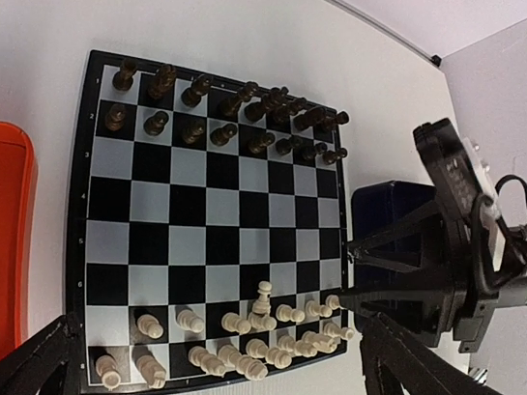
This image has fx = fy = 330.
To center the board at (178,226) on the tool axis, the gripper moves 3 cm to the left and 6 cm down.
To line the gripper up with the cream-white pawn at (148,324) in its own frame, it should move 5 cm to the left and 10 cm down.
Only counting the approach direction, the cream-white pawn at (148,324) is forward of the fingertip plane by 8 cm.
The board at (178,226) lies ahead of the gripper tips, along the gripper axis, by 15 cm.
